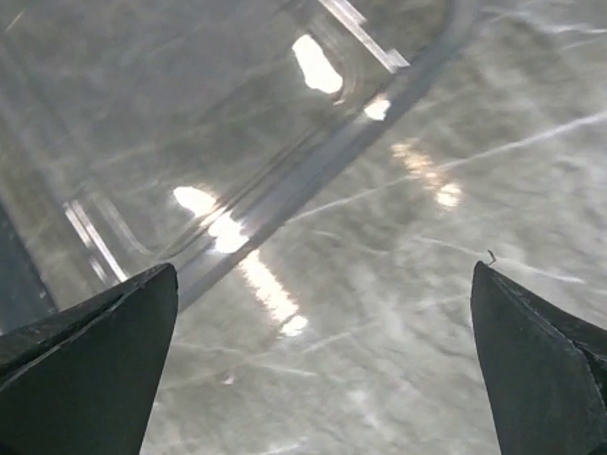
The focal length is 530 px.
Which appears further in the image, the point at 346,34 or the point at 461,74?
the point at 346,34

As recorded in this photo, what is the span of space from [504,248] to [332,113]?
0.133 metres

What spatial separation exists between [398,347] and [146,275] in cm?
18.9

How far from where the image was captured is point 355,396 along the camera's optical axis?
0.970ft

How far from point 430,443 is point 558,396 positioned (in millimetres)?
213

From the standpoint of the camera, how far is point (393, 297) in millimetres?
299

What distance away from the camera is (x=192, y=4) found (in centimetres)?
37.7

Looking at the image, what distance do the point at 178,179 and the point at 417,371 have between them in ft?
0.636

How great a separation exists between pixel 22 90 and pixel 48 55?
3.3 cm

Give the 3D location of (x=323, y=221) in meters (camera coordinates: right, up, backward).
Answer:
(0.012, 0.004, -0.319)

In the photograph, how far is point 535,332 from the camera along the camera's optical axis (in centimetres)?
9.7

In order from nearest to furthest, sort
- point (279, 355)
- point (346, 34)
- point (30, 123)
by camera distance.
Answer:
point (279, 355) → point (346, 34) → point (30, 123)

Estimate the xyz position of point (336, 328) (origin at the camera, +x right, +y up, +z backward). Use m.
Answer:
(0.020, -0.058, -0.306)

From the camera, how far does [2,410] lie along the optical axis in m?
0.078

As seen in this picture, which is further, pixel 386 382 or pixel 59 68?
pixel 59 68

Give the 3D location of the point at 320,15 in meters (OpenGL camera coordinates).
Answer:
(0.012, 0.141, -0.345)

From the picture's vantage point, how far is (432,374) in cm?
28.5

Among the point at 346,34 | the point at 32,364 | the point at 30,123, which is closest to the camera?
the point at 32,364

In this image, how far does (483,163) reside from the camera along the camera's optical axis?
297 millimetres

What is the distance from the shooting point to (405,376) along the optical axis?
28.9 cm

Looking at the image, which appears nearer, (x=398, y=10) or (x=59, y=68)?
(x=398, y=10)

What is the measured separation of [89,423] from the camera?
10.3cm

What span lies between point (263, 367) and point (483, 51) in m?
0.230
